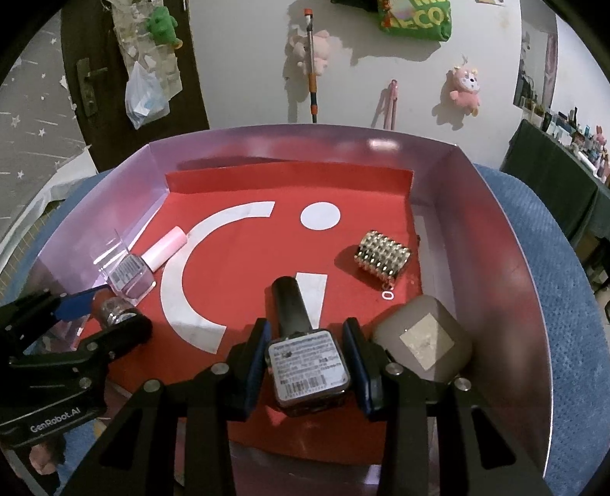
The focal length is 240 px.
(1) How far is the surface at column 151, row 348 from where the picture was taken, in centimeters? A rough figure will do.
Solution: 12 centimeters
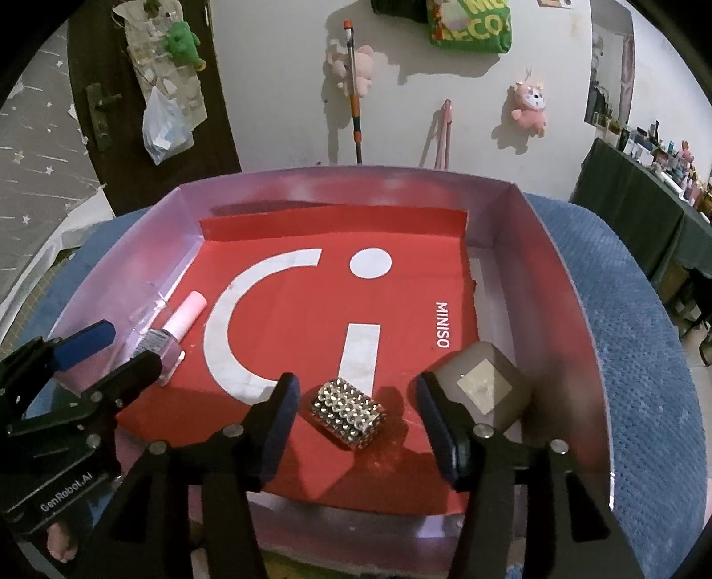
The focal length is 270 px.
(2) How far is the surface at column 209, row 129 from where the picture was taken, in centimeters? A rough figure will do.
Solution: 94 centimeters
